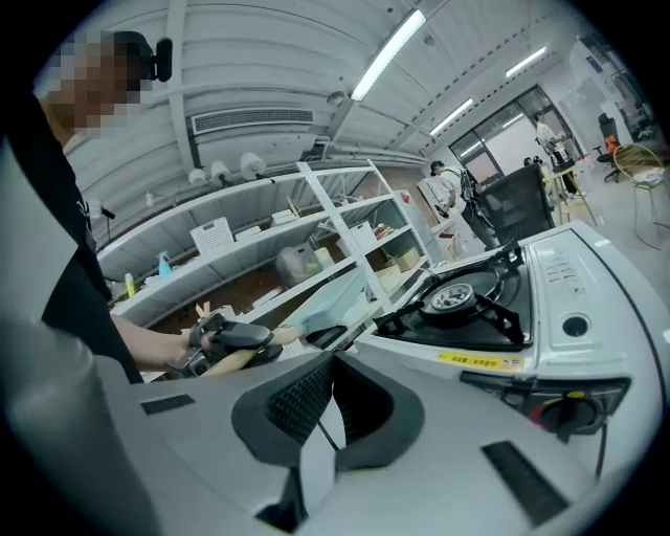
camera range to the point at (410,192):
3.50 meters.
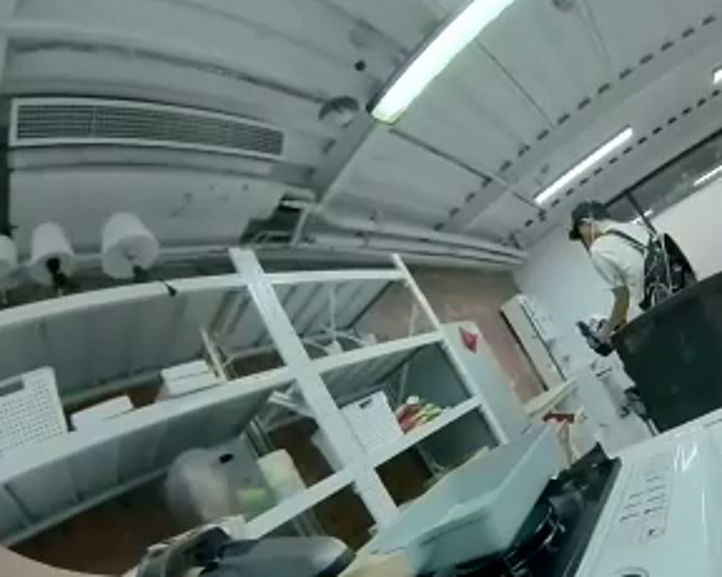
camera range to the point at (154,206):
1.92 meters.
